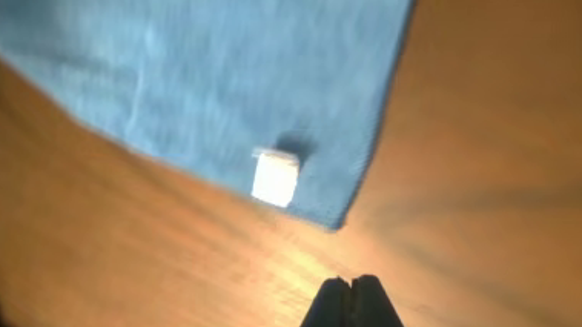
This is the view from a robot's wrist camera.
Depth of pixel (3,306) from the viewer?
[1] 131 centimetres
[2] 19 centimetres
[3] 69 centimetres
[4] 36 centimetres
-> 4
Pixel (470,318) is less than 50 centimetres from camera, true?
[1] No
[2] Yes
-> 2
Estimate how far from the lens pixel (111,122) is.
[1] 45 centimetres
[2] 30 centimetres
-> 2
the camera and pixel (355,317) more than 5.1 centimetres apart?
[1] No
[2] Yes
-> 2
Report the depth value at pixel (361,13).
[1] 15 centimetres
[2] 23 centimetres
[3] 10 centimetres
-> 2
